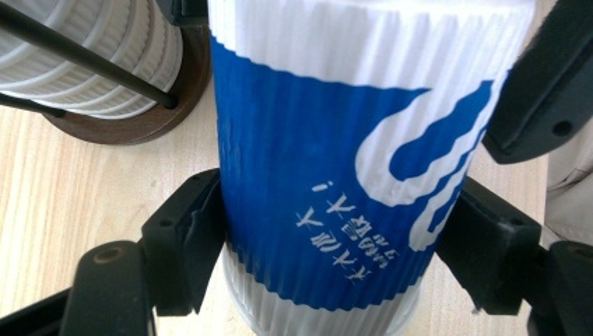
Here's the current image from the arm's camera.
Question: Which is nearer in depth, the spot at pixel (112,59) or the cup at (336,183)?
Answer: the cup at (336,183)

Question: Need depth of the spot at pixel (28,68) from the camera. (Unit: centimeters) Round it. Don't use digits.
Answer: ten centimetres

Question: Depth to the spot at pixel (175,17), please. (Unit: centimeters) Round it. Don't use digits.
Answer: seven centimetres

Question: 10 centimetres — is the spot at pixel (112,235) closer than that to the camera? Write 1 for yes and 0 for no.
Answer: 0

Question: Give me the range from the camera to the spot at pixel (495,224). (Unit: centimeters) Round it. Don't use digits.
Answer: six centimetres

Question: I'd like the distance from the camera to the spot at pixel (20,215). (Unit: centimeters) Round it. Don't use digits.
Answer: eighteen centimetres

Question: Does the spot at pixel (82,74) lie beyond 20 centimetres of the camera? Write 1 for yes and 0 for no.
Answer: 0

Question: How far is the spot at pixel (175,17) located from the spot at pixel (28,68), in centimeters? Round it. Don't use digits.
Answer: seven centimetres

